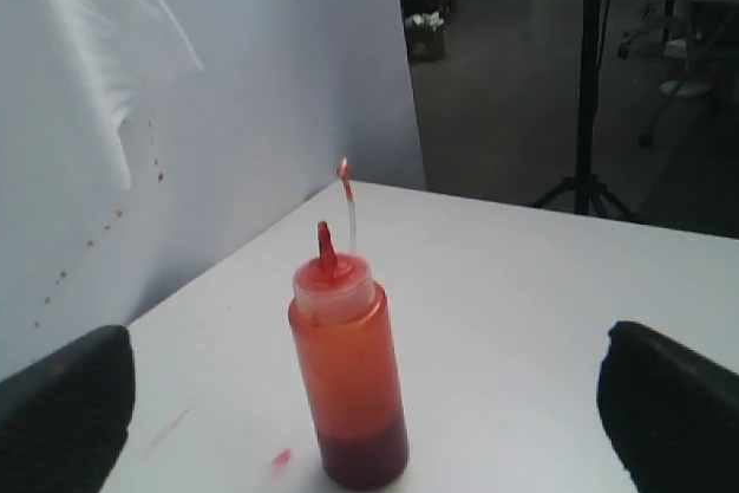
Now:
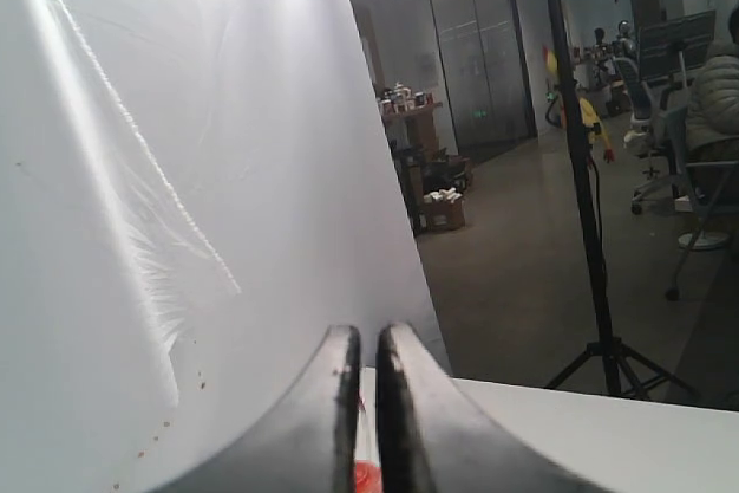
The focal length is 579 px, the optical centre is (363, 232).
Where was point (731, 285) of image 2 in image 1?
[704, 136]
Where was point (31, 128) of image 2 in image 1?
out of view
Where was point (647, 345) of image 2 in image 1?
[612, 188]
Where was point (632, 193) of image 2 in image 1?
[621, 34]
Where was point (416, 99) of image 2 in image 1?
out of view
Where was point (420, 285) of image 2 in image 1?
[407, 94]
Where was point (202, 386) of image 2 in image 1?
[159, 177]
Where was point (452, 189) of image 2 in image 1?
[435, 14]
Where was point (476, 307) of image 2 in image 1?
[447, 142]
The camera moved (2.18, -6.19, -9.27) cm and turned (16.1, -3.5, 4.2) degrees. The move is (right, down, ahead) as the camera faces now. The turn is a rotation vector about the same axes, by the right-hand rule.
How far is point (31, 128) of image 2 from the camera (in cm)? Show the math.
Match in image 1: out of view, so can't triangulate
Depth by eye ≈ 60.9 cm
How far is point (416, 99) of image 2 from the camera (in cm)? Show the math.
Match in image 1: out of view, so can't triangulate
Depth by eye ≈ 504.2 cm
